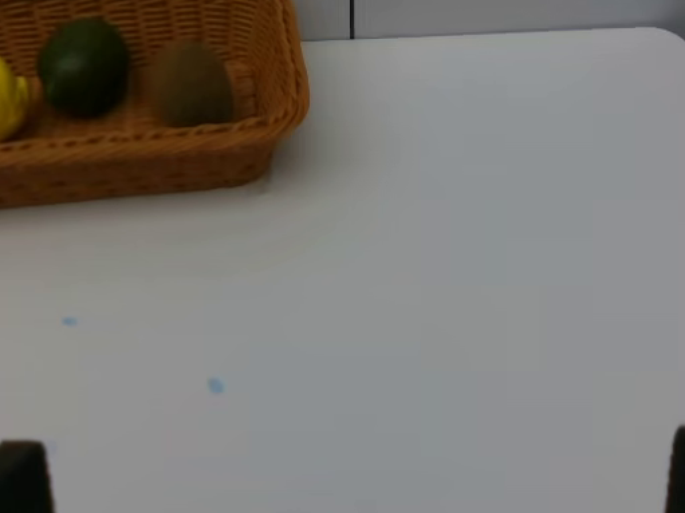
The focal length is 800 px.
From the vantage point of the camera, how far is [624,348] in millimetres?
466

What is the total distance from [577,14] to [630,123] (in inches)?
5.07

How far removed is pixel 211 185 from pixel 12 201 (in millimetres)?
129

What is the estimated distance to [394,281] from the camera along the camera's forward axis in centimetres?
50.1

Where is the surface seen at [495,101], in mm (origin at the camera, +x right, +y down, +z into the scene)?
(118, -120, 630)

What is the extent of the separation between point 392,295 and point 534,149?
177mm

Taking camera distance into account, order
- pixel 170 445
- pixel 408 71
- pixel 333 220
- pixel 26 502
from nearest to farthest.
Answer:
pixel 26 502, pixel 170 445, pixel 333 220, pixel 408 71

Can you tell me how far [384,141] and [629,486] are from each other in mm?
297

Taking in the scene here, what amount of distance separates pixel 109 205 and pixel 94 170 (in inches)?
1.64

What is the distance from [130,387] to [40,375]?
0.171 ft

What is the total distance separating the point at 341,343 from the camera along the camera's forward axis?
469 millimetres

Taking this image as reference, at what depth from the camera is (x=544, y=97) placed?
634 mm

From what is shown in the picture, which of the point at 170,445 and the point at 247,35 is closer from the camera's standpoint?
the point at 170,445

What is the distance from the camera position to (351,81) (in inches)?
25.57

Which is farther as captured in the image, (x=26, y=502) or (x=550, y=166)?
(x=550, y=166)

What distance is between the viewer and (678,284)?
0.500 meters

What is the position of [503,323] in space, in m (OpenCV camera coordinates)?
(0.095, 0.040, 0.479)

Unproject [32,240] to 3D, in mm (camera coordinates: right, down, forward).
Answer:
(-201, -10, 525)

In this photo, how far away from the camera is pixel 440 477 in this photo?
1.345 feet

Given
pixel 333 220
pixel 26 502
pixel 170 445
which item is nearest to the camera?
pixel 26 502

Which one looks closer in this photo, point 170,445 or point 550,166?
point 170,445

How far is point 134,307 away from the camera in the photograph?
1.597ft

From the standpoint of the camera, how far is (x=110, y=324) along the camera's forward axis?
0.478m
